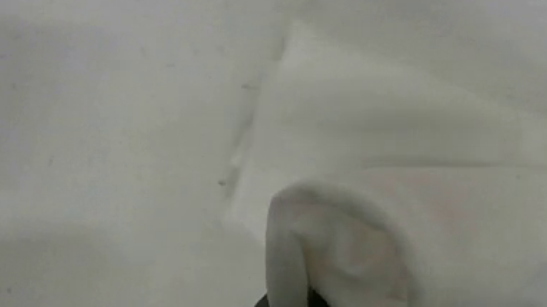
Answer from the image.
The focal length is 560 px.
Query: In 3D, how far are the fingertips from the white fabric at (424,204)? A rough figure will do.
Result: 10 cm.
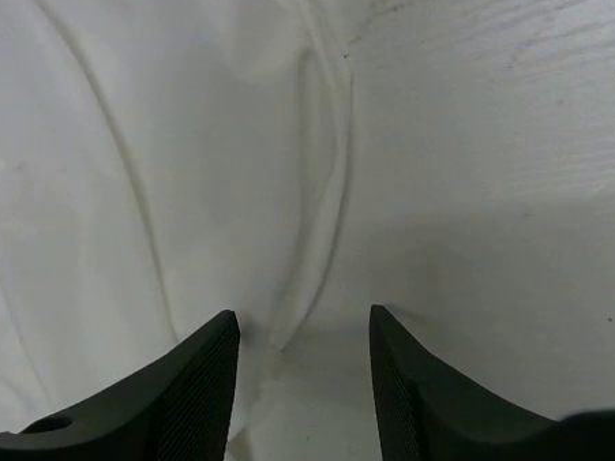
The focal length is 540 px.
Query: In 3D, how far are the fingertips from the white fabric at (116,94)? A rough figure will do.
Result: 10 cm.
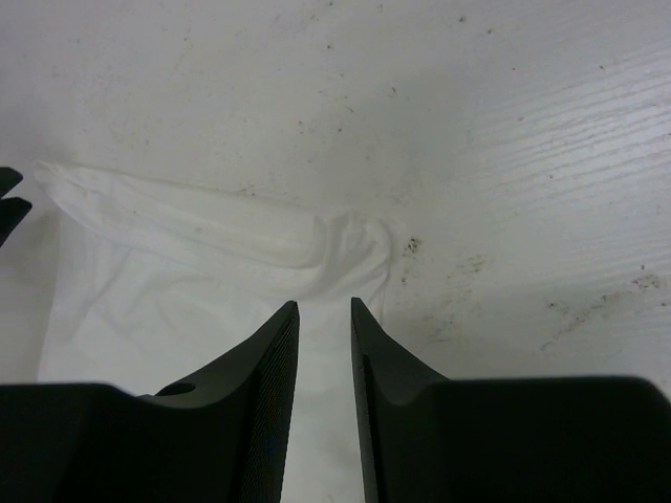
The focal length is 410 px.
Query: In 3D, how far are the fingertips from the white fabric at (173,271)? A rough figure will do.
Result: 19 cm.
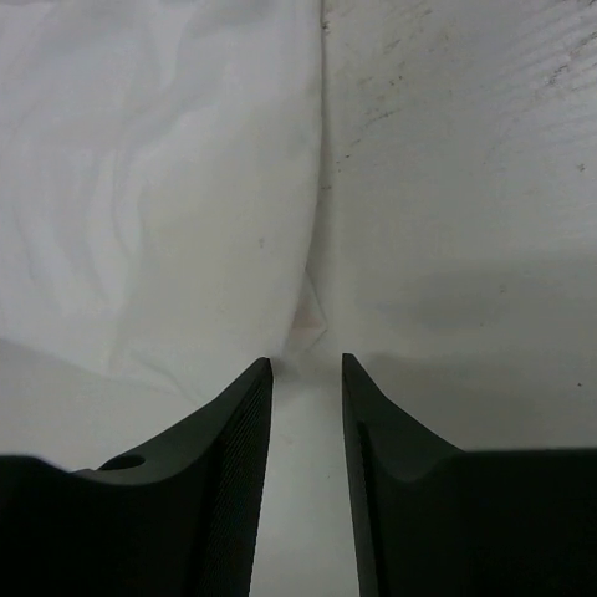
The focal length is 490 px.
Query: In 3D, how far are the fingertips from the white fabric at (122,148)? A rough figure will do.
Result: 13 cm.
